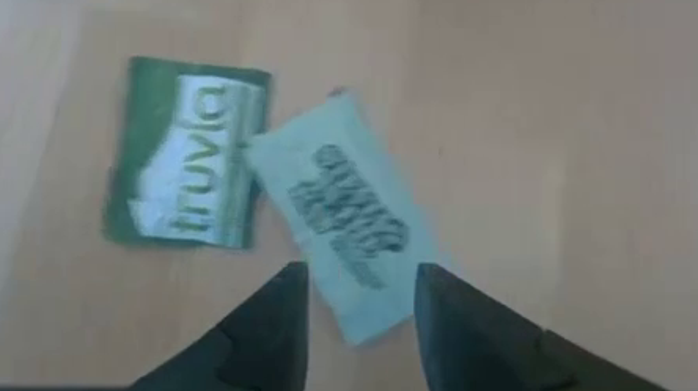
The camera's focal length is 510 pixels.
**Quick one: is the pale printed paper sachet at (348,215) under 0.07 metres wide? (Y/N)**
Y

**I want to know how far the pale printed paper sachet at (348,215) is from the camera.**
About 13.6 centimetres

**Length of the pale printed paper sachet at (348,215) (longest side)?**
About 6.2 centimetres

